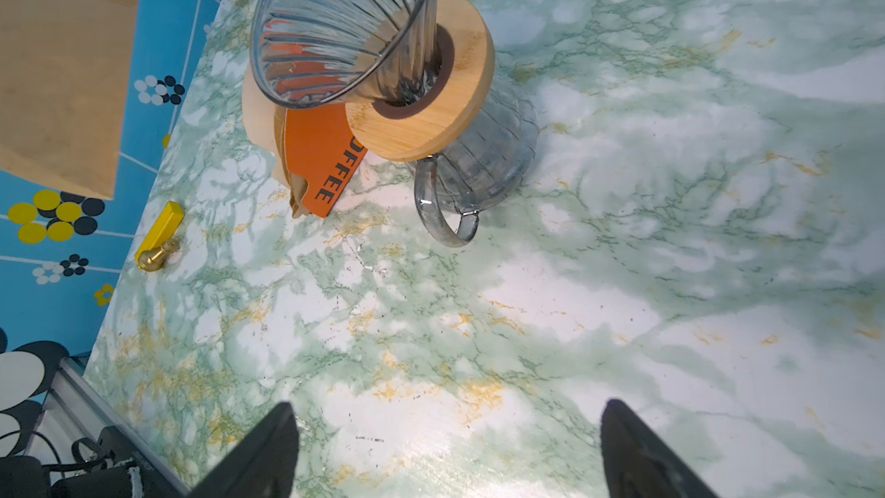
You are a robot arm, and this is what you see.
Q1. Which lateral direction in the image, right or left, should the jug seen at (381, 72) be shifted to align with the gripper?
A1. right

Q2. To get to the orange tag seen at (324, 154), which way along the depth axis does the jug seen at (381, 72) move, closer to the camera or farther from it?
A2. farther

Q3. Down or up — which way should the gripper shift in the frame to approach the jug seen at (381, 72)?
A3. up

Q4. Say left or right: where is the orange tag seen at (324, 154) relative to the gripper in the picture?
A4. left

